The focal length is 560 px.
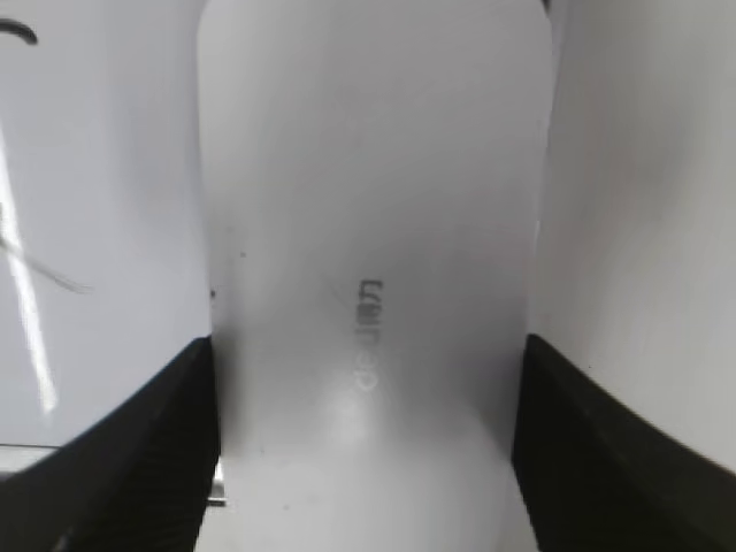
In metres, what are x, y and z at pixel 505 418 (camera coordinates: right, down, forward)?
(0.027, 0.032, 0.112)

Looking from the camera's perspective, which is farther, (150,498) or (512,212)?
(512,212)

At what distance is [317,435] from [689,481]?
7.0 centimetres

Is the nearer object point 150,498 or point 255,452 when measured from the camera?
point 150,498

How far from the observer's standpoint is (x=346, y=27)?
0.326 ft

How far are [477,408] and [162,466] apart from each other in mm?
63

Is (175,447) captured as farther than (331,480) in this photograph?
No

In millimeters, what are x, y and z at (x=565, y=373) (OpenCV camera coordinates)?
(34, 20, 98)

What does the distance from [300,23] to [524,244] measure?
5.9cm

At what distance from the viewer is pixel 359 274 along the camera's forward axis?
110 millimetres

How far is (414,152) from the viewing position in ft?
0.35

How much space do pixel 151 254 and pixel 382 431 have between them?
9.6 cm

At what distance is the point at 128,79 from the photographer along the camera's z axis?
0.16 metres

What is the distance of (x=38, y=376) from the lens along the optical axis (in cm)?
19.0

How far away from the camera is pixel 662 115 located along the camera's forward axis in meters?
0.16

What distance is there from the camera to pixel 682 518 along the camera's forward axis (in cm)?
6.1

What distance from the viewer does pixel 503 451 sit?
0.12m
